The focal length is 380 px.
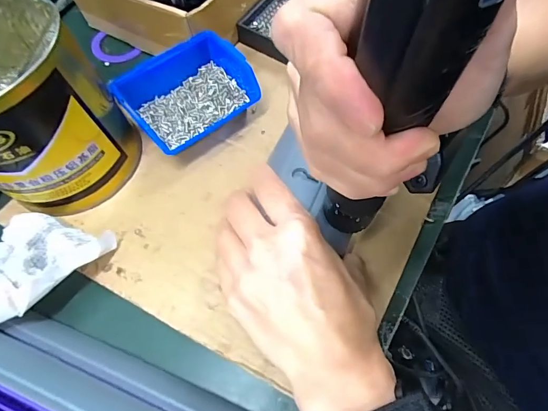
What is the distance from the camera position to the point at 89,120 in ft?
0.966

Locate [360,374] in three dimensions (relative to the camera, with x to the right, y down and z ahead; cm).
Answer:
(4.3, 8.4, 18.3)

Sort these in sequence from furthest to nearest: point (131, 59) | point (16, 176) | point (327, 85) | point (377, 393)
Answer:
point (131, 59) → point (16, 176) → point (377, 393) → point (327, 85)

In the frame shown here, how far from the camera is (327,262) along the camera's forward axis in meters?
0.205

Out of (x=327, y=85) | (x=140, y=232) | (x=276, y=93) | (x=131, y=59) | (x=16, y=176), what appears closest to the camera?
(x=327, y=85)

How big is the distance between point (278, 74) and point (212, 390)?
0.997 feet

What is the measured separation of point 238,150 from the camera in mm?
361

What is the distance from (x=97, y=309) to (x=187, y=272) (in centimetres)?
7.8

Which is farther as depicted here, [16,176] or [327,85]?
[16,176]

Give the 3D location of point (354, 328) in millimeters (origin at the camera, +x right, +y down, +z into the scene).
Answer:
(44, 66, 198)

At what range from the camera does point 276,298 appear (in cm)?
20.2

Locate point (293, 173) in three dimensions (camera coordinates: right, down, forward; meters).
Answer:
(0.013, -0.022, 0.253)

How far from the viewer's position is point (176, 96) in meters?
0.379

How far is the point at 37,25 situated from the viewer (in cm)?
31.4

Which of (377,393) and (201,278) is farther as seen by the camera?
(201,278)

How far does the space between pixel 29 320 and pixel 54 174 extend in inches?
4.28

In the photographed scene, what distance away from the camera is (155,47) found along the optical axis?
404 mm

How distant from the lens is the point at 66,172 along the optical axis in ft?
0.987

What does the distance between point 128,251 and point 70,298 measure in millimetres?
57

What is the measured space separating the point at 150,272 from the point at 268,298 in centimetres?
14.4

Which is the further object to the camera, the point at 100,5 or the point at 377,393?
the point at 100,5

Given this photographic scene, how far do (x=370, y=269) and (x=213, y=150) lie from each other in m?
0.181

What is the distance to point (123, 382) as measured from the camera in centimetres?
26.0
